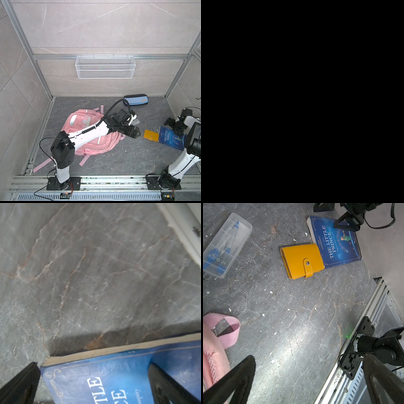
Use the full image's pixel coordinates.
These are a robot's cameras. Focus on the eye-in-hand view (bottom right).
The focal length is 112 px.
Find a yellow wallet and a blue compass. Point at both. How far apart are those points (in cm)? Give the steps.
Yellow wallet: at (302, 260), depth: about 29.2 cm
Blue compass: at (224, 246), depth: about 21.0 cm
Gap across the image: about 14.1 cm
Depth gap = 29.2 - 21.0 = 8.2 cm
Straight-line distance = sqrt(gap across the image^2 + depth gap^2) = sqrt(14.1^2 + 8.2^2) = 16.3 cm
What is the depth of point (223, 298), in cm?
21.5
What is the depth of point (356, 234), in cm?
48.0
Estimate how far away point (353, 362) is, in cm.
34.7
